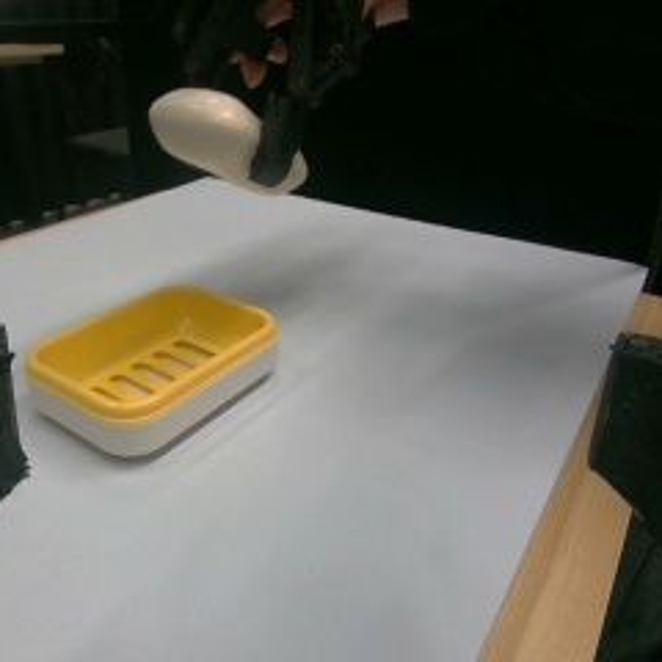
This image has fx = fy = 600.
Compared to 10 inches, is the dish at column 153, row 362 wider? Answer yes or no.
no
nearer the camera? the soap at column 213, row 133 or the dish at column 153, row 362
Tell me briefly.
Should be the soap.
